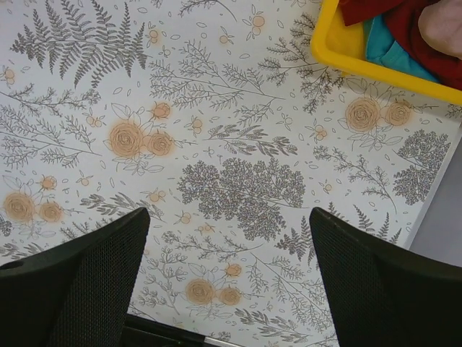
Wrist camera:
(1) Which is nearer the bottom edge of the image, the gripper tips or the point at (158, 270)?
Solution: the point at (158, 270)
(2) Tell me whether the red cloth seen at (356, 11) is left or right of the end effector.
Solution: right
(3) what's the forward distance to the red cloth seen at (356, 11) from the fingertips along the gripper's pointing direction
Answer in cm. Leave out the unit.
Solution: 23
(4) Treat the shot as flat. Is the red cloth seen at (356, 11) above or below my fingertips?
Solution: above
